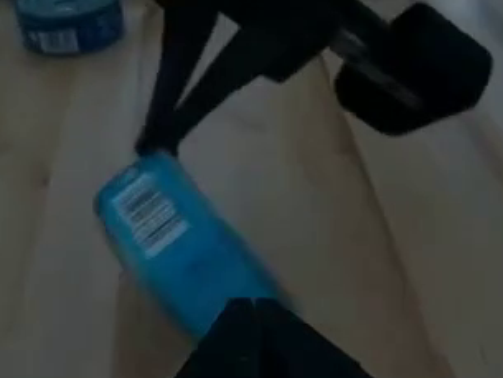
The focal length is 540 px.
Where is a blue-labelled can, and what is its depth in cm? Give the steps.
Location: (185, 255)
Endpoints: (143, 286), (222, 221)
Apparent size = √((222 − 143)² + (286 − 221)²) = 102 px
True size ≈ 3.2 cm
Depth = focal length × true size ÷ apparent size = 540 × 3.2 ÷ 102 = 16.9 cm
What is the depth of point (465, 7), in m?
0.453
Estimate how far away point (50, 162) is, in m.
0.324
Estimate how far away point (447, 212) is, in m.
0.285
